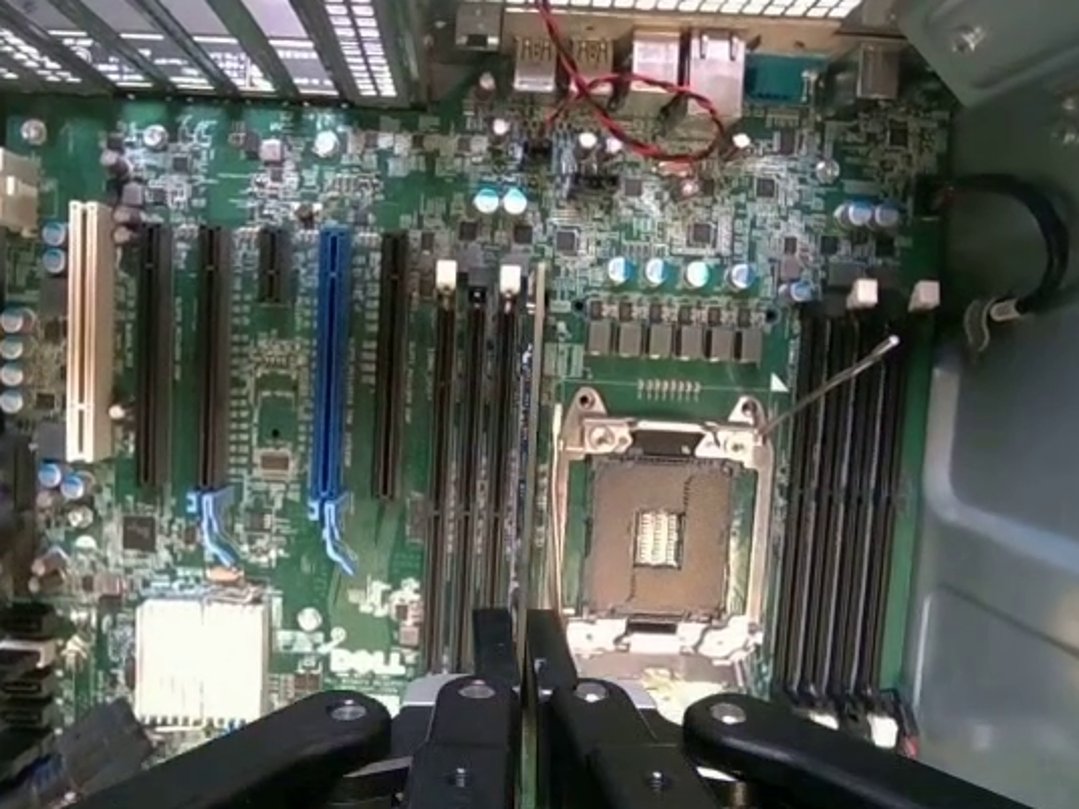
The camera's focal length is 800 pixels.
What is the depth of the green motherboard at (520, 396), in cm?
27.9
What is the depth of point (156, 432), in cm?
26.9
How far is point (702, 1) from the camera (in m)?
0.221
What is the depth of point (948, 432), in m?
0.266
